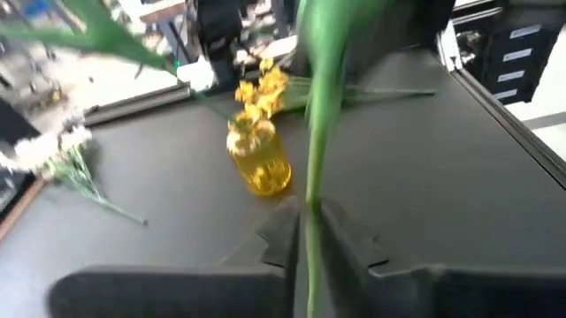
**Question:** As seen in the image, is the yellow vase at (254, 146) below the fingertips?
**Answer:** No.

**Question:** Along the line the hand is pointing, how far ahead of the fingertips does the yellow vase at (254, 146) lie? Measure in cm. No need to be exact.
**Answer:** 20 cm.

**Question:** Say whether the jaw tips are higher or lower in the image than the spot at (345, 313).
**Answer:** Higher.

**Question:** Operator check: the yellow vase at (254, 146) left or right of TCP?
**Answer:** Left.

